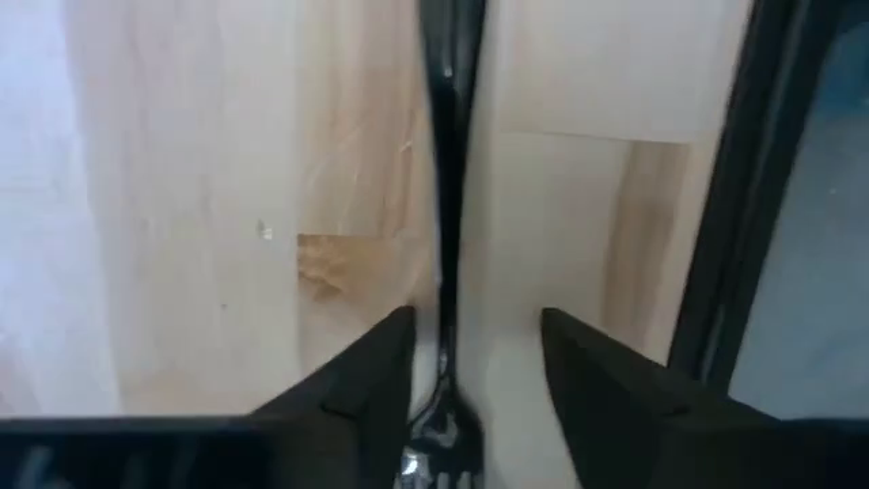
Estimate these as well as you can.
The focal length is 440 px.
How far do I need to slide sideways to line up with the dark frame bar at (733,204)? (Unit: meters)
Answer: 0.057 m right, roughly.
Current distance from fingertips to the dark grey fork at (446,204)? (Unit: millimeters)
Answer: I estimate 33 mm.
